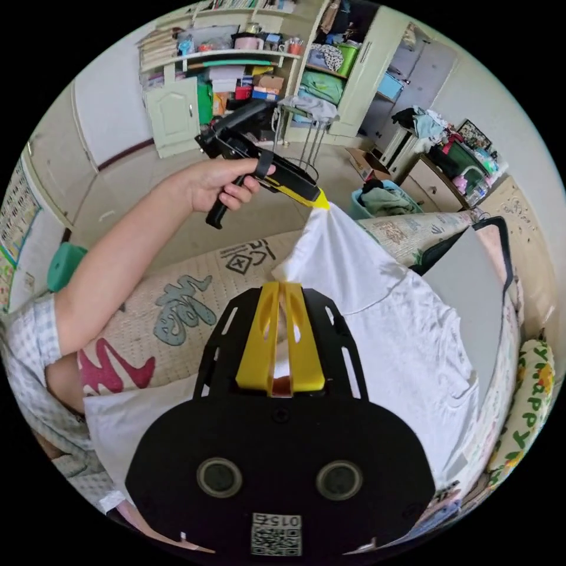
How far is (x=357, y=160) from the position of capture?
1209 millimetres

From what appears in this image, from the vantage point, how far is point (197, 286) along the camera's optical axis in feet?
0.610

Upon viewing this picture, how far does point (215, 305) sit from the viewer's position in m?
0.179

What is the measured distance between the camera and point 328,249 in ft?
0.753

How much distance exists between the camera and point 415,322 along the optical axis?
199 mm

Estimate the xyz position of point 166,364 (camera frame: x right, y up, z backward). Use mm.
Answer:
(-124, -82, -140)

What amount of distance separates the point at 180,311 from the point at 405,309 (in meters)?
0.299

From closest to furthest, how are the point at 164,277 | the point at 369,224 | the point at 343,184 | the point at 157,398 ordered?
the point at 157,398, the point at 164,277, the point at 369,224, the point at 343,184

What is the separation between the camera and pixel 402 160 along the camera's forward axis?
103.2 cm

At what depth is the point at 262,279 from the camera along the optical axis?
0.204 meters

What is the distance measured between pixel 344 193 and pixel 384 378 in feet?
4.379

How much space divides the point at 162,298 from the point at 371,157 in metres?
2.044

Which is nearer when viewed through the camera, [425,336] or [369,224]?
[425,336]

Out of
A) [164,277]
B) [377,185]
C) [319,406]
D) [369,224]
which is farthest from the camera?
[377,185]

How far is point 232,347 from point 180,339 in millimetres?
124

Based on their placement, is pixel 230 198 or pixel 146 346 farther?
pixel 230 198

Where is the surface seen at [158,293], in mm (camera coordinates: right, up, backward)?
(-154, -8, -173)

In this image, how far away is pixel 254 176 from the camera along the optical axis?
7.36 inches

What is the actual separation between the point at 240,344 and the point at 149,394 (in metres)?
0.152

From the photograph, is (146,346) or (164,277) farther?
(164,277)

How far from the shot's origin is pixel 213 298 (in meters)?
0.182

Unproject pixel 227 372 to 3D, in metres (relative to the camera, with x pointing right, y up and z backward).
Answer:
(-0.023, -0.035, -0.062)

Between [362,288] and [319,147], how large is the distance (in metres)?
1.996
